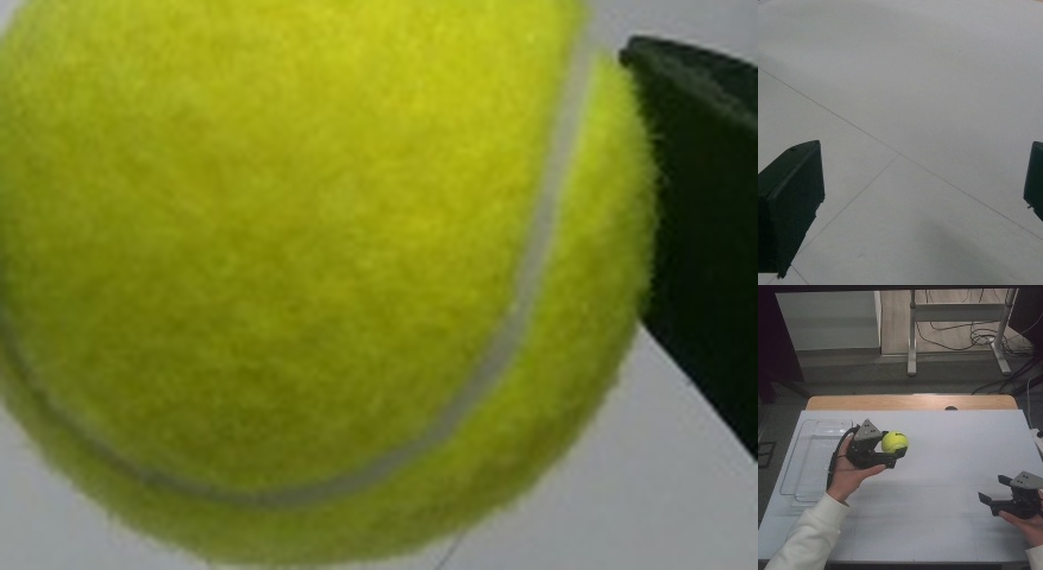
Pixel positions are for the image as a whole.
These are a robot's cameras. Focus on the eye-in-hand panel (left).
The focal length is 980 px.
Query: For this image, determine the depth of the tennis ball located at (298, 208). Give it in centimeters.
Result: 5.9
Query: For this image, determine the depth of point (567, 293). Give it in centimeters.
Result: 7.0
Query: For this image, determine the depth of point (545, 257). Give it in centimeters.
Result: 6.7
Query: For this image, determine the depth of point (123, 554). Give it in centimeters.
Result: 23.5
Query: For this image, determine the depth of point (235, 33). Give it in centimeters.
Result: 6.0
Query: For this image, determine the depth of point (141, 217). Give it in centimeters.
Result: 6.0
